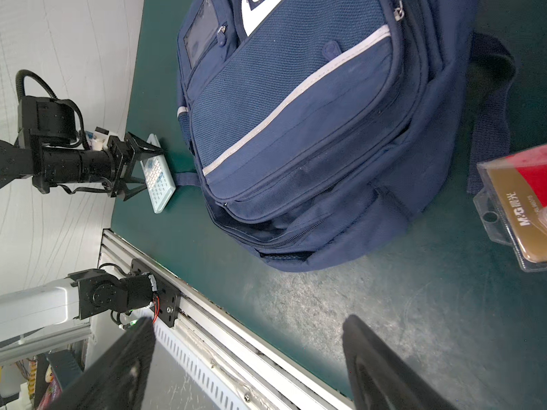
Input: How far ahead along the tool axis is the metal rail at <220, 330> from the TCP, in cm? Roughly is fine. Number only.
Output: 19
Input: Sideways distance, fingertips to the metal rail at <220, 330>, in cm? Roughly is fine. Number only. Count right as positive.
Output: -4
